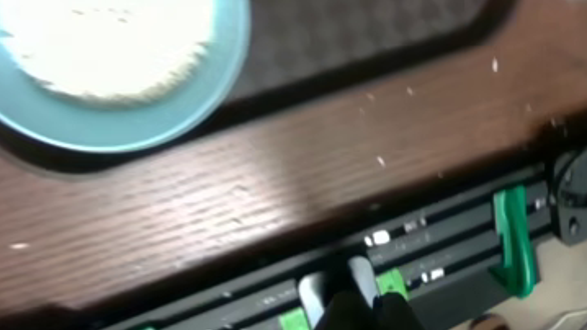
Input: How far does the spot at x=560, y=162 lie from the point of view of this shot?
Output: About 32.2cm from the camera.
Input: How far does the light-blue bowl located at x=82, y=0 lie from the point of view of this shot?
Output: About 25.2cm from the camera.
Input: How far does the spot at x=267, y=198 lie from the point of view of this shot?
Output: About 31.9cm from the camera.
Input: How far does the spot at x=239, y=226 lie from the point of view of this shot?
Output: About 32.1cm from the camera.
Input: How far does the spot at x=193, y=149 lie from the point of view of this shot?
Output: About 30.2cm from the camera.
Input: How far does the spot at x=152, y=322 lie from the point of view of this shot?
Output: About 31.1cm from the camera.
